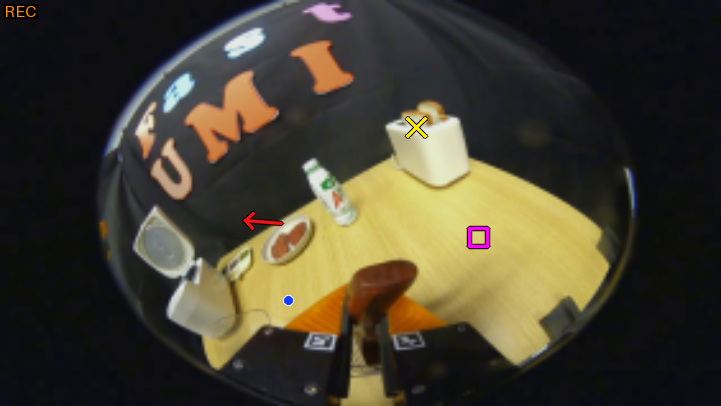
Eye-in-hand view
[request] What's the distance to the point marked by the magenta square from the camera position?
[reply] 268 mm.
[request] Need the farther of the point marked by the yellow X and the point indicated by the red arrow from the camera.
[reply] The point indicated by the red arrow.
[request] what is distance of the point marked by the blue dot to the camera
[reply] 334 mm.
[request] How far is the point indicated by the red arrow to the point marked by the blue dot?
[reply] 544 mm.
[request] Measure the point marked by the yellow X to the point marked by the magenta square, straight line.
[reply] 302 mm.
